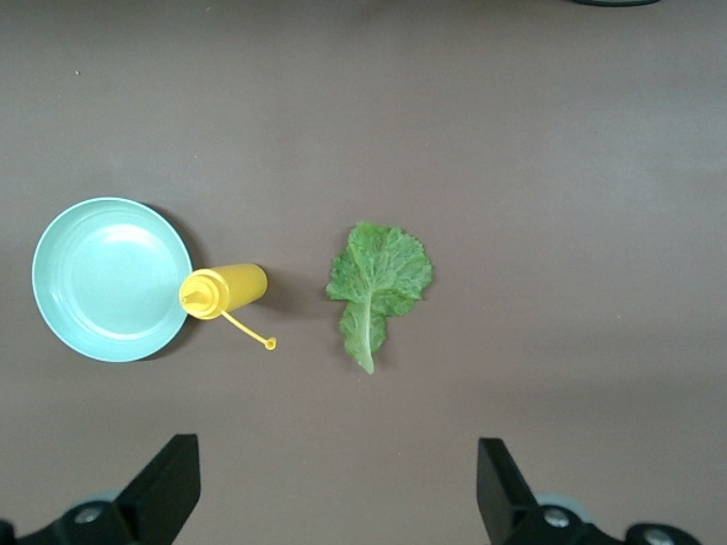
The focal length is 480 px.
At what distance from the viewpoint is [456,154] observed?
0.553 metres

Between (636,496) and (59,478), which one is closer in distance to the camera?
(636,496)

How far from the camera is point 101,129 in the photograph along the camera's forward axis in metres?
0.587

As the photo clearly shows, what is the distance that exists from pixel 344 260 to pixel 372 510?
1.039 ft

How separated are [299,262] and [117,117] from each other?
0.285m

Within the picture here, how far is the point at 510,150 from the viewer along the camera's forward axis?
54.8 cm

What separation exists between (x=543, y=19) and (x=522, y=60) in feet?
0.168

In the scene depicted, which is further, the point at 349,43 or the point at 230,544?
the point at 230,544

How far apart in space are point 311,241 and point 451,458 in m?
0.318

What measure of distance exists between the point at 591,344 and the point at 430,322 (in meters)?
0.193

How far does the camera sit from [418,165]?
1.831 feet

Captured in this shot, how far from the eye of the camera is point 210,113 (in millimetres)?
574

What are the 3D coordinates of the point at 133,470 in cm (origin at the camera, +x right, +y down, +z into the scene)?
(-29.9, 25.8, 61.8)

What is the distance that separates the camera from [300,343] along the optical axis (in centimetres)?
58.6

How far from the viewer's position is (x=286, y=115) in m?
0.567

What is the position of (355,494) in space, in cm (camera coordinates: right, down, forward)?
(-1.0, 27.9, 59.5)

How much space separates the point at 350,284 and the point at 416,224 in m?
0.106

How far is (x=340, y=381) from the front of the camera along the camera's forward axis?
586mm

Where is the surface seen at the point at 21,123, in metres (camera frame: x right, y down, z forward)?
(-0.424, -0.185, 0.594)

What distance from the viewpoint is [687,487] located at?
56.0cm

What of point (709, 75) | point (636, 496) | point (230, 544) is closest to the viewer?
point (709, 75)

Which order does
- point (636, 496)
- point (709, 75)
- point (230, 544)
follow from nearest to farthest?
point (709, 75), point (636, 496), point (230, 544)

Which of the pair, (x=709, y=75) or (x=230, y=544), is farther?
(x=230, y=544)
